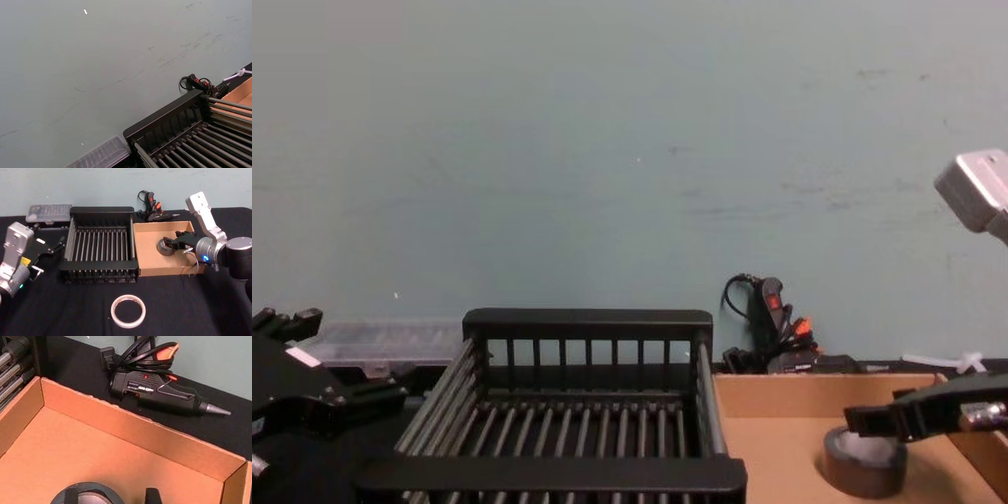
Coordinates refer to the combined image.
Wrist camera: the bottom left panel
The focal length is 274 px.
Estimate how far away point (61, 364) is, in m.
0.332
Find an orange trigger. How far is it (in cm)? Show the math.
Location: (166, 352)
Opposite edges: (157, 358), (178, 349)
Span in pixels = sqrt((178 - 157)**2 + (358 - 349)**2) = 23 px
Actual span ~ 2.3 cm
Depth = focal length * actual span / span in pixels = 274 * 2.3 / 23 = 27.4 cm
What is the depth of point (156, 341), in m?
0.304
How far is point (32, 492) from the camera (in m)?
0.227
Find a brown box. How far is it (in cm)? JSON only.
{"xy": [129, 428], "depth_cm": 24.9}
